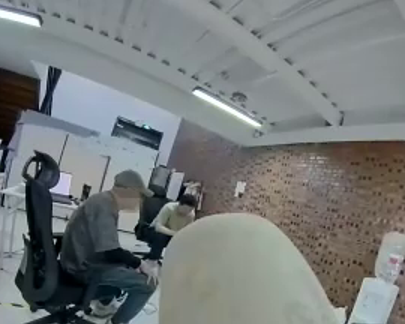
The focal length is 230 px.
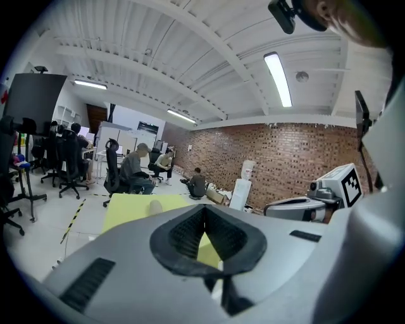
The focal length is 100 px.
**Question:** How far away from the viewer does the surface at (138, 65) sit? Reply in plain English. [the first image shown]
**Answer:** 11.6 ft.

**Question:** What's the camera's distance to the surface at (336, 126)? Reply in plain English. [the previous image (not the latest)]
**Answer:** Approximately 9.7 ft.

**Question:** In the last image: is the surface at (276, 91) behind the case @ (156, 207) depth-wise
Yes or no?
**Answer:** Yes

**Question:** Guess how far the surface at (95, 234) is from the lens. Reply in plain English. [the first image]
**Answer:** 4.1 ft or so.

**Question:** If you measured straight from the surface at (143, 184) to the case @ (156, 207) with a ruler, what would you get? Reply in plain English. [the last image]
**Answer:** Close to 4.1 ft.

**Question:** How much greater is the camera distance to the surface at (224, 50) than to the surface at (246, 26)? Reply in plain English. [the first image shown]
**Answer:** My estimate is 1.8 ft.

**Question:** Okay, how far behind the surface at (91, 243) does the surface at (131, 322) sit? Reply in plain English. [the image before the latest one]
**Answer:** My estimate is 0.9 ft.

